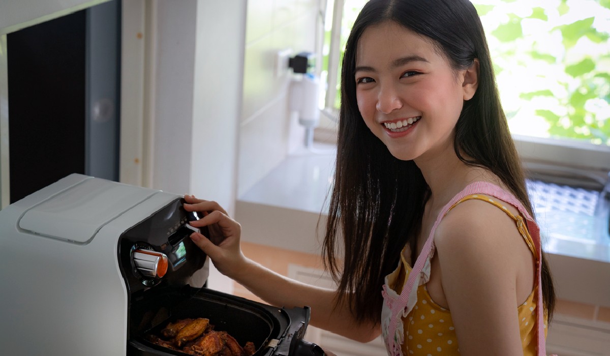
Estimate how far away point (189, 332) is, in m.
0.89
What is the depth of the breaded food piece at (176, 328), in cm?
89.1
